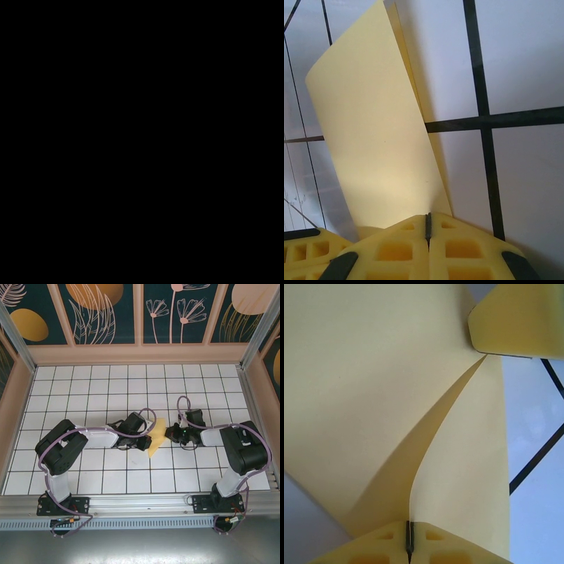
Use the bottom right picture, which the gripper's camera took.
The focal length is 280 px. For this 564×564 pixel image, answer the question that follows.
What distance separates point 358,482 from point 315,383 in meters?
0.035

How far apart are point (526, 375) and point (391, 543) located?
93mm

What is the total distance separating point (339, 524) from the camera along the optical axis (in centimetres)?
8.6

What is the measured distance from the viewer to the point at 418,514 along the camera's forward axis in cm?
9.7

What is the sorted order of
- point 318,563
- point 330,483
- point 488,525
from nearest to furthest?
point 318,563, point 330,483, point 488,525

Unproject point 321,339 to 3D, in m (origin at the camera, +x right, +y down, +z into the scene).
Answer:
(-0.033, -0.027, 0.089)

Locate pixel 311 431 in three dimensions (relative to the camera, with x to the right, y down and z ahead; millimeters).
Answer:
(-35, 2, 85)

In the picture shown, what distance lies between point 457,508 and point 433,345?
0.205 ft

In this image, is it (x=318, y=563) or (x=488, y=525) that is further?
(x=488, y=525)

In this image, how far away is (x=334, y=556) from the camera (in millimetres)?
66

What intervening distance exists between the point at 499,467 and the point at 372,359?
0.066 metres

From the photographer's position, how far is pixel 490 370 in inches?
4.61

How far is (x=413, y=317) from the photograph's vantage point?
0.104m

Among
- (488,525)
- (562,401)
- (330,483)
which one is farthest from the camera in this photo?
(562,401)

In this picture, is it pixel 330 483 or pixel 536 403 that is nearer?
pixel 330 483

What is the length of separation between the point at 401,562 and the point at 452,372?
0.072 metres

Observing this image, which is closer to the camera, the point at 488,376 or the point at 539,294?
the point at 539,294

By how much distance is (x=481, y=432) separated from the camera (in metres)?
0.112

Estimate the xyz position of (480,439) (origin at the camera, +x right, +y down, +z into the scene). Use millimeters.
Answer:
(22, 6, 112)

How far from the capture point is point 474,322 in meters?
0.107

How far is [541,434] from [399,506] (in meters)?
0.073

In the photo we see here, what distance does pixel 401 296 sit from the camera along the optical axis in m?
0.103

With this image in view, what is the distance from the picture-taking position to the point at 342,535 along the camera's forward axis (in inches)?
3.38
